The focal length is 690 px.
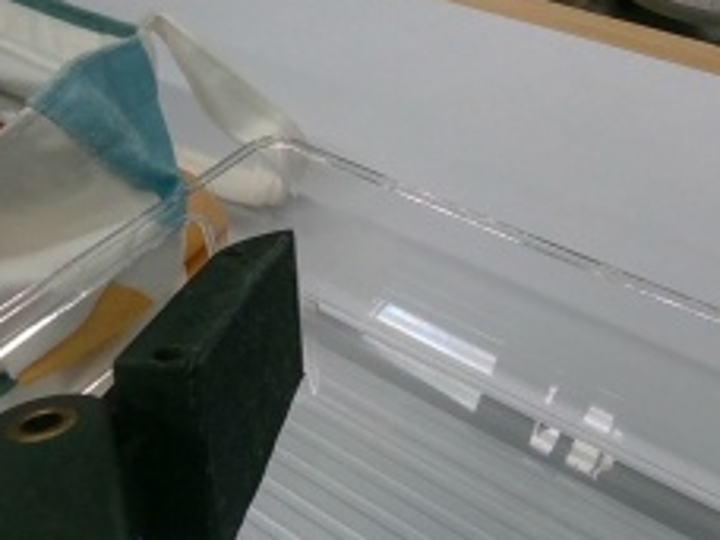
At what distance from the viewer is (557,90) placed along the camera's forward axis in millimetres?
398

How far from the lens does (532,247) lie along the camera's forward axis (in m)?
0.298

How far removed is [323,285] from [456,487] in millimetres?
103

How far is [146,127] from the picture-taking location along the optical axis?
22.1cm

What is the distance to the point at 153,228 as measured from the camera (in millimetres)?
224

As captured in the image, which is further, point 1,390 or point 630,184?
point 630,184

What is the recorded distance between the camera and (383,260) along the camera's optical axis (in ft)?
0.975

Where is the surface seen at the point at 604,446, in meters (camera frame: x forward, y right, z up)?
(0.226, 0.083, -0.060)

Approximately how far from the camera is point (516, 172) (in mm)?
339

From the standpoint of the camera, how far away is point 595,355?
0.255 metres

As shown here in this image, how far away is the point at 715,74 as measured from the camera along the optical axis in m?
0.407

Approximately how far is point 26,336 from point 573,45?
1.198 feet

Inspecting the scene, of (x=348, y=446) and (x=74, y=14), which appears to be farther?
(x=74, y=14)

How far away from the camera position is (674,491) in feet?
0.701

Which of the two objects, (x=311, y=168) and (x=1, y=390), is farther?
(x=311, y=168)

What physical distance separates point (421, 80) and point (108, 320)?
0.244 meters

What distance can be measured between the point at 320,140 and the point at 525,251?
0.130 m

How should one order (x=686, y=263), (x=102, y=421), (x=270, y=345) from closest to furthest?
(x=102, y=421) → (x=270, y=345) → (x=686, y=263)

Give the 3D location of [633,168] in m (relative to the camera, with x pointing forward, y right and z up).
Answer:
(0.337, 0.142, 0.052)

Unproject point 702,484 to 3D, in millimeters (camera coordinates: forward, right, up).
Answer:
(214, 112, -71)

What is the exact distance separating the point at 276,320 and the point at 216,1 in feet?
1.505

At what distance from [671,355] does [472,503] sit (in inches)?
3.91

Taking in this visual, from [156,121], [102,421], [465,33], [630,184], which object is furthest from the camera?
[465,33]
